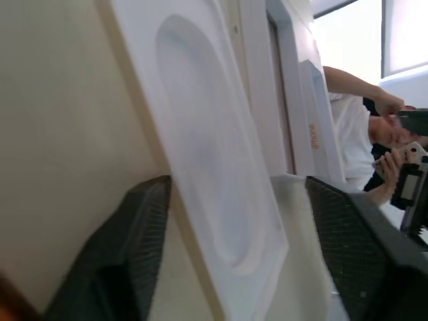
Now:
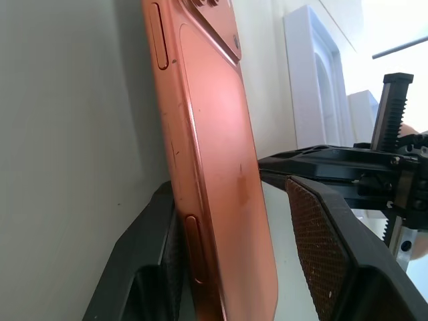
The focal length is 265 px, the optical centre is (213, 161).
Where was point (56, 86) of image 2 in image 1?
out of view
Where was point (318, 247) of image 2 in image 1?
on the gripper
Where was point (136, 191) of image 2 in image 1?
moved
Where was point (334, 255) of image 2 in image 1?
on the gripper
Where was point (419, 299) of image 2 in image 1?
on the gripper
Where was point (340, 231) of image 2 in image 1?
on the gripper
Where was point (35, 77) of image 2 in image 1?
out of view
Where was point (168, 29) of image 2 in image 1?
out of view
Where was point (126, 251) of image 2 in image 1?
on the gripper
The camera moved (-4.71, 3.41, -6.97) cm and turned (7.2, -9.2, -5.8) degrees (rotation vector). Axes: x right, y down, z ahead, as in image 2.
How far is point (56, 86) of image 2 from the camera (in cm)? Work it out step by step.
In image 1: out of view, so can't triangulate
Depth by eye ≈ 7.4 cm
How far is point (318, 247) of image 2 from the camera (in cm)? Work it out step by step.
In image 1: it moves with the camera, so can't triangulate
Depth by eye ≈ 7.1 cm
